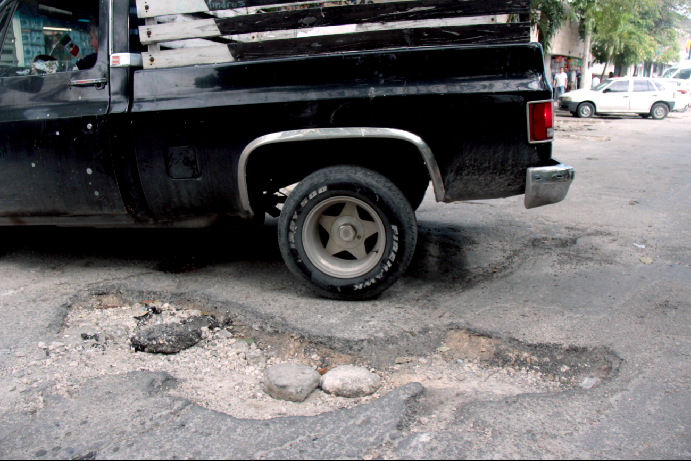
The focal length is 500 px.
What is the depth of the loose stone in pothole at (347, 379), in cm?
220.7
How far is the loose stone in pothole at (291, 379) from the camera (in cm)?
220.3
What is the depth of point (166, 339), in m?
2.600
